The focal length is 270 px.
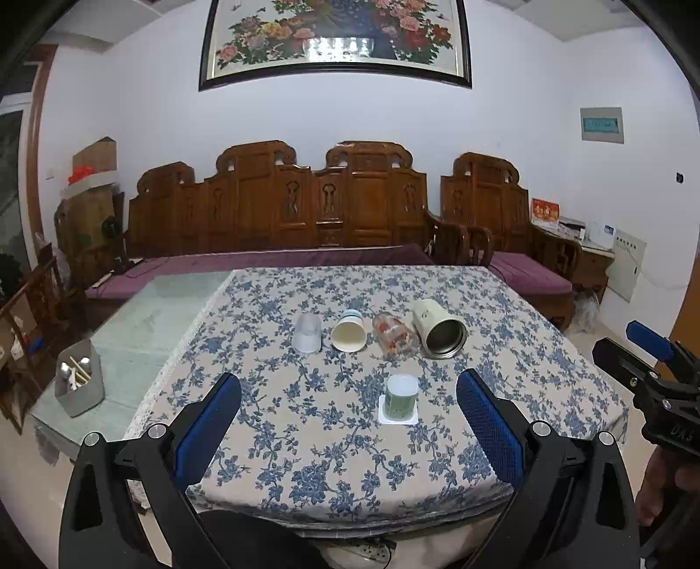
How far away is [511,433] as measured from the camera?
0.067m

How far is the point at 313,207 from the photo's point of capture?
1.546 m

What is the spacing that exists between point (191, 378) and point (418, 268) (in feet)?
2.665

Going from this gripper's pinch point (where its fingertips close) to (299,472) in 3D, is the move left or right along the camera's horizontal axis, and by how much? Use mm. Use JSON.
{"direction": "left", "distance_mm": 68}

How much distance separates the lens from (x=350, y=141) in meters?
1.450

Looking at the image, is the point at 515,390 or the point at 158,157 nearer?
the point at 515,390

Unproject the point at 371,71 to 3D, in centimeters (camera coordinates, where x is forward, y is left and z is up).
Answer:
(124.9, -13.6, 142.8)

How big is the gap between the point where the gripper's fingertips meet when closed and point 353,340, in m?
0.412

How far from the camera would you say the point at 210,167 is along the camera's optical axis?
4.791ft

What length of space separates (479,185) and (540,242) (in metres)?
0.572

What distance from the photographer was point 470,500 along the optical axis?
280 mm

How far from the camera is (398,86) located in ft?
4.258

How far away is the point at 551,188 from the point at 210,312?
7.585 ft

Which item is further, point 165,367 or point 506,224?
point 506,224

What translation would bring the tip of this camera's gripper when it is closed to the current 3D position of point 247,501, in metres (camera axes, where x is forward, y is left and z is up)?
(0.123, 0.131, -0.228)

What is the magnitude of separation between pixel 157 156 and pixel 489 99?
239.3cm

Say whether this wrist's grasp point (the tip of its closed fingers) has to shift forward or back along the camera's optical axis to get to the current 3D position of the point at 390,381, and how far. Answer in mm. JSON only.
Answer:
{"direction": "forward", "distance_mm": 258}

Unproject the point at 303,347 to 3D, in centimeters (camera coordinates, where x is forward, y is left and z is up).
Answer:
(53.2, 9.4, -10.1)

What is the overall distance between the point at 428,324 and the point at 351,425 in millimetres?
245

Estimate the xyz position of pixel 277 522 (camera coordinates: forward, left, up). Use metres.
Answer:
(0.254, 0.096, -0.299)

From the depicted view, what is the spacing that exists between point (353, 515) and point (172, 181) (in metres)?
2.017

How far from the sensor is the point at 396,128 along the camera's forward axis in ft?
4.683

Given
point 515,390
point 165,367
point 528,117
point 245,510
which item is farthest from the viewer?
point 528,117

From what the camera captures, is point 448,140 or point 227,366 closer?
point 227,366

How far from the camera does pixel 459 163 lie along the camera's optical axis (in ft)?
4.894

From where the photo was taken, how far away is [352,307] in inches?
28.07

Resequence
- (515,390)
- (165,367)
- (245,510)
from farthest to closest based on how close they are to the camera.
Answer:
1. (165,367)
2. (515,390)
3. (245,510)
